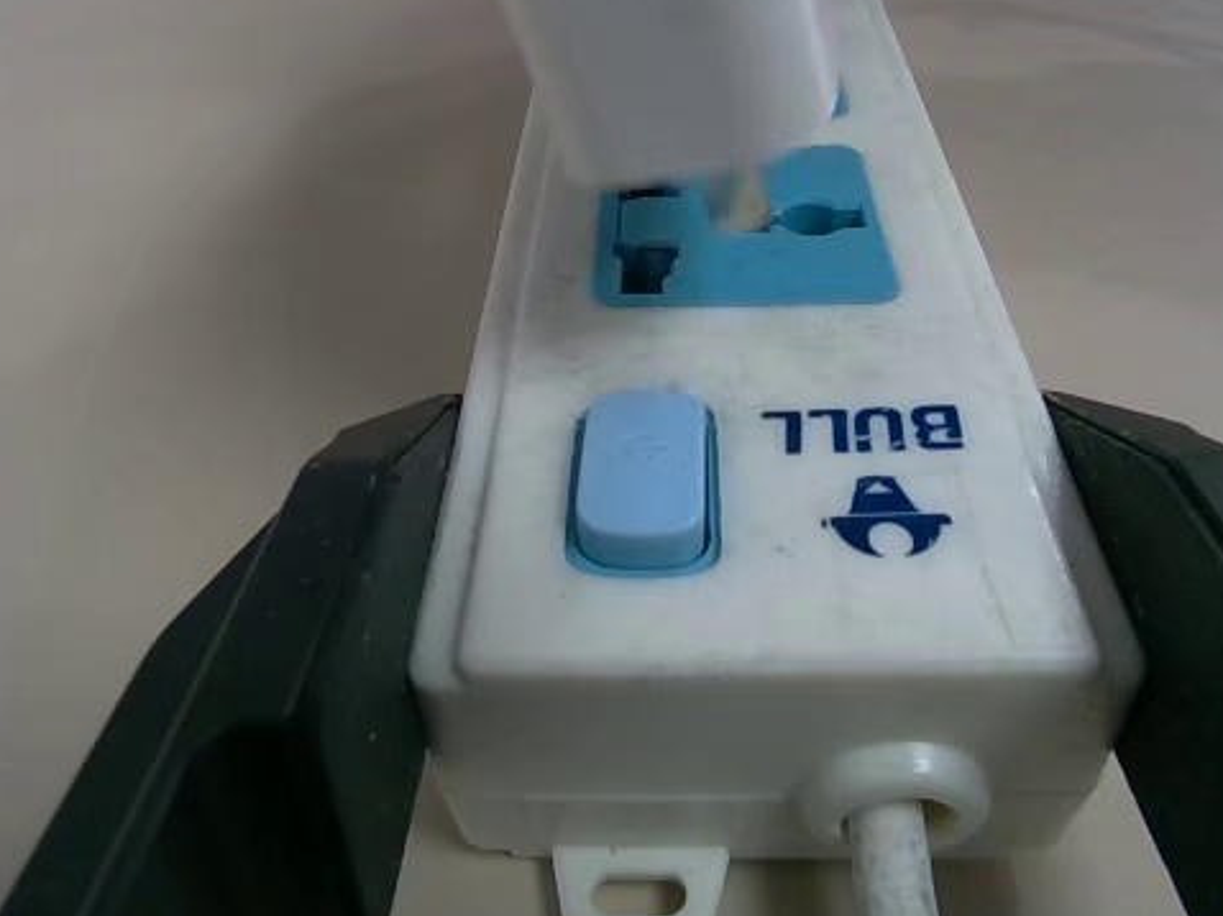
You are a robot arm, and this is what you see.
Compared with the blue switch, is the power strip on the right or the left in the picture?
right
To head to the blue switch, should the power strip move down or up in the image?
up
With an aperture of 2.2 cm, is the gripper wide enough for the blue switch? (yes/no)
yes
